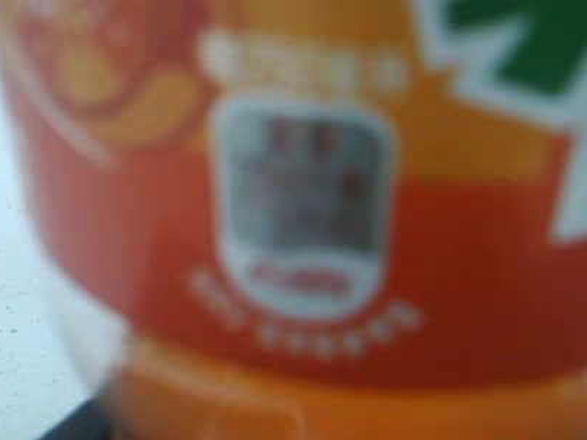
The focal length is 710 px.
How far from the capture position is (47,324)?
0.677 feet

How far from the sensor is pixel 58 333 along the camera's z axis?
204 mm

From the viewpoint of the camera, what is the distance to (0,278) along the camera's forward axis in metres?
0.22

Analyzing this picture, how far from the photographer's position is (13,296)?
0.22m
